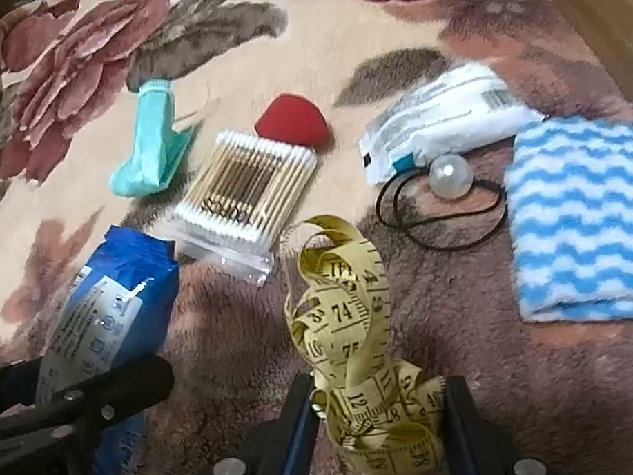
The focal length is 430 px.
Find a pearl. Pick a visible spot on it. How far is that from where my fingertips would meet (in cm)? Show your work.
Where the fingertips would meet: pixel (376, 405), depth ≈ 12.9 cm
Pearl: pixel (449, 193), depth ≈ 21.7 cm
Forward = object depth − fingertip depth = 21.7 − 12.9 = 8.8 cm
Right of the fingertips ≈ 3.9 cm
Down from the fingertips ≈ -8.6 cm
Distance = √(forward² + right² + down²) = √(8.8² + 3.9² + (-8.6)²) = 12.9 cm
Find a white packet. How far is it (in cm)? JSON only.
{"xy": [442, 121], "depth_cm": 21.3}
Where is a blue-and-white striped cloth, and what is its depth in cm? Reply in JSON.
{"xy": [594, 221], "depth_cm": 17.0}
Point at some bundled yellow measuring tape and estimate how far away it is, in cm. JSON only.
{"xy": [359, 352], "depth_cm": 10.7}
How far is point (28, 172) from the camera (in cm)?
48.1
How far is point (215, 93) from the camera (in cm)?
32.6
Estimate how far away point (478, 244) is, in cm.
20.9
